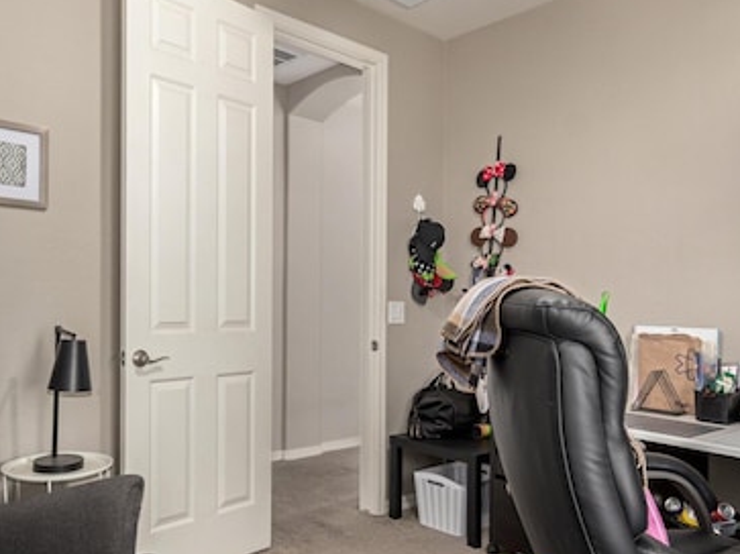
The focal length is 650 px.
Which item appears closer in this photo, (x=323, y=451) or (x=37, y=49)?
(x=37, y=49)

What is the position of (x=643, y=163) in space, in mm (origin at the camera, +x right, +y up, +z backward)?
(1242, 512, -3239)

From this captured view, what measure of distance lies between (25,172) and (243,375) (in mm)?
1195

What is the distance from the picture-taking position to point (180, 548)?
8.10ft

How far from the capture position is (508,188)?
3.71 meters

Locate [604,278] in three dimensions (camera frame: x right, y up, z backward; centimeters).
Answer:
(112, -2, -334)

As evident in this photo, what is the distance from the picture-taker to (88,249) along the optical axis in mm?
2403

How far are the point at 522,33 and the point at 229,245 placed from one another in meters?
2.05

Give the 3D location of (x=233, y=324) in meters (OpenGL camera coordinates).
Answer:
(-0.60, -0.21, -2.77)

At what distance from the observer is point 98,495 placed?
1625mm

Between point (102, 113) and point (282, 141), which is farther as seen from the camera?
point (282, 141)

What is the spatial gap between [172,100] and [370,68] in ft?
4.46

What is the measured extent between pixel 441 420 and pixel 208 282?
56.9 inches

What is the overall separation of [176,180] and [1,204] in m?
0.66

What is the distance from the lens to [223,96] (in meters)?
2.76

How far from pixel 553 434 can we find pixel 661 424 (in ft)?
5.48

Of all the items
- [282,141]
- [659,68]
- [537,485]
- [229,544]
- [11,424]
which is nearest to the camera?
[537,485]

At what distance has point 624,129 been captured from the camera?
10.9 ft

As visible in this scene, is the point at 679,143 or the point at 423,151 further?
the point at 423,151

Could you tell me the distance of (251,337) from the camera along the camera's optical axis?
2.84m

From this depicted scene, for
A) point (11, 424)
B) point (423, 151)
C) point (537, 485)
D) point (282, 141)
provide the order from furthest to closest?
point (282, 141)
point (423, 151)
point (11, 424)
point (537, 485)

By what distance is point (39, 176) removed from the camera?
89.0 inches

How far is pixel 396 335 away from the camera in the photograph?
3.63 meters
